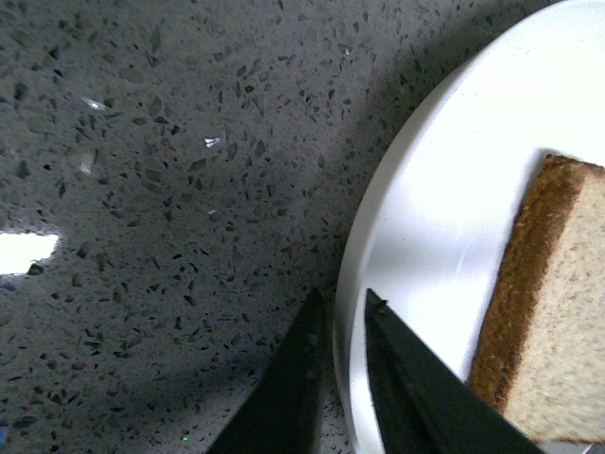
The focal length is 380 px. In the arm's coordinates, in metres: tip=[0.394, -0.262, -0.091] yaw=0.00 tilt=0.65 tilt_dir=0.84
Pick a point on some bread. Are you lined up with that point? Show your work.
Bread: at (539, 361)
Going straight down, the gripper lands at: (340, 301)
Offset right in the picture ≈ 0.078 m
Offset up in the picture ≈ -0.026 m
Picture right, in the arm's axes = (cos(yaw), sin(yaw)) = (cos(0.00), sin(0.00)) = (1.000, 0.000)
Picture up, in the arm's axes = (-sin(yaw), cos(yaw)) = (0.000, 1.000)
Move = offset right × picture right + offset up × picture up = 0.078 × (1.000, 0.000) + (-0.026) × (0.000, 1.000) = (0.078, -0.026) m
Goal = tip + move = (0.394, -0.262) + (0.078, -0.026) = (0.472, -0.288) m
Length of the move = √(0.078² + (-0.026)²) = 0.082 m
Lined up (within 0.02 m)? 0.082 ≥ 0.02, so no
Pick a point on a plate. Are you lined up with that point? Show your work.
Plate: at (431, 229)
Going straight down, the gripper lands at: (340, 301)
Offset right in the picture ≈ 0.032 m
Offset up in the picture ≈ 0.019 m
Picture right, in the arm's axes = (cos(yaw), sin(yaw)) = (cos(0.00), sin(0.00)) = (1.000, 0.000)
Picture up, in the arm's axes = (-sin(yaw), cos(yaw)) = (0.000, 1.000)
Move = offset right × picture right + offset up × picture up = 0.032 × (1.000, 0.000) + 0.019 × (0.000, 1.000) = (0.032, 0.019) m
Goal = tip + move = (0.394, -0.262) + (0.032, 0.019) = (0.426, -0.243) m
Length of the move = √(0.032² + 0.019²) = 0.037 m
Lined up (within 0.02 m)? 0.037 ≥ 0.02, so no
